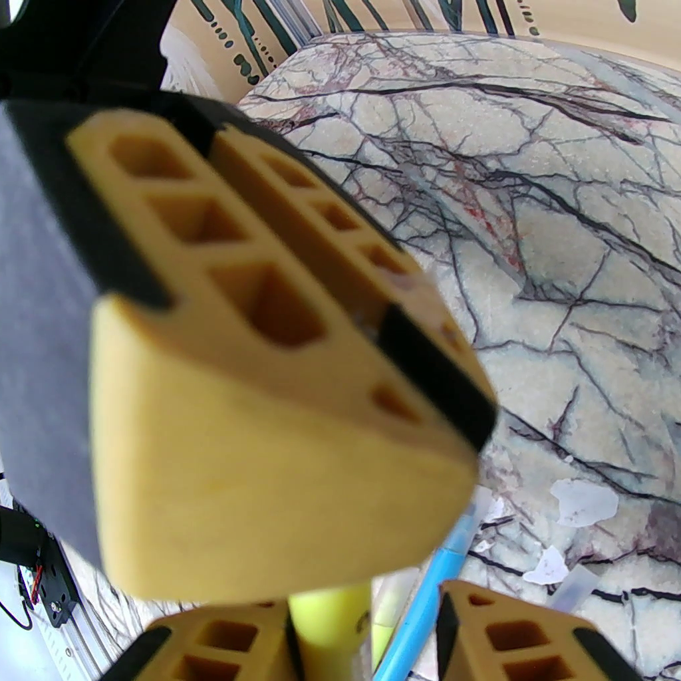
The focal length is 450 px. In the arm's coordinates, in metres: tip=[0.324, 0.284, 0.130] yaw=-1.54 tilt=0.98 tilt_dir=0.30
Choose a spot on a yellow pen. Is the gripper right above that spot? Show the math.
Yellow pen: pixel (330, 625)
Spot straight below the gripper: (384, 566)
Gap right in the image ≈ 0.001 m
Gap up in the image ≈ -0.010 m
Image right, in the arm's axes = (cos(yaw), sin(yaw)) = (cos(-1.54), sin(-1.54)) = (0.031, -1.000)
Image up, in the arm's axes = (-sin(yaw), cos(yaw)) = (1.000, 0.031)
Move = gap right * image right + gap up * image up = 0.001 * (0.031, -1.000) + (-0.010) * (1.000, 0.031) = (-0.010, -0.001) m
New position = tip + move = (0.324, 0.284) + (-0.010, -0.001) = (0.314, 0.283) m
Distance to move = sqrt((-0.010)^2 + (-0.001)^2) = 0.010 m
Lined up (within 0.02 m)? 0.010 < 0.02, so yes
